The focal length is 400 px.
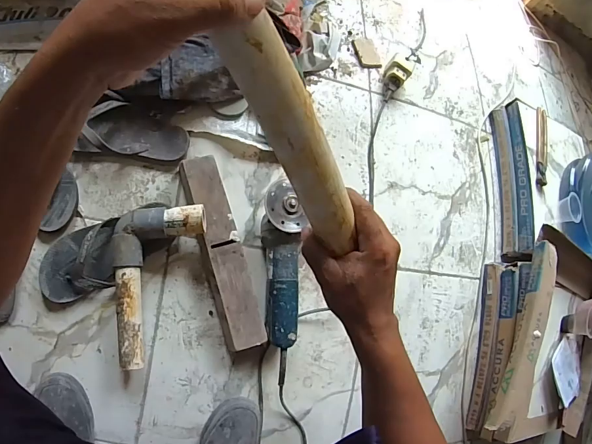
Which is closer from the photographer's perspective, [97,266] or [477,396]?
[97,266]

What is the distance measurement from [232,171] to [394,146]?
0.40 m

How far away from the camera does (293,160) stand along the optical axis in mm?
296

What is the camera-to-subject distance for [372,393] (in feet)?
1.27

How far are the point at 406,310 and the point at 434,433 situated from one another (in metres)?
0.48

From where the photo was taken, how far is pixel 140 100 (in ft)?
2.18

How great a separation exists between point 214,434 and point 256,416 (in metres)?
0.08

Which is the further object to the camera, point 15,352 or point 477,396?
point 477,396

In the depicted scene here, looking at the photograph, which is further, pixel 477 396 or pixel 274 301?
pixel 477 396

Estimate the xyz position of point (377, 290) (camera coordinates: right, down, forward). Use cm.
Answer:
(7.8, 6.3, 36.9)

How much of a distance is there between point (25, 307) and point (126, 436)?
11.67 inches

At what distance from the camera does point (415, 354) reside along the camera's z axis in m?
0.84

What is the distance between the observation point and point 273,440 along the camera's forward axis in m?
0.70

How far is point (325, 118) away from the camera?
0.86m

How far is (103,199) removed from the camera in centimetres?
66.2

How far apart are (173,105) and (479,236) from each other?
793 millimetres

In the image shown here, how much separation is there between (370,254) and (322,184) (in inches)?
3.25

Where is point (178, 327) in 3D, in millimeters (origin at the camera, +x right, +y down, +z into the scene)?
(-198, 187, 669)

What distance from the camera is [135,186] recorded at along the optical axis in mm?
688

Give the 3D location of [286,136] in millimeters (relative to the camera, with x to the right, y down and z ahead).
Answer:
(-6, -59, 279)

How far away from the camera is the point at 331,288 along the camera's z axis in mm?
372
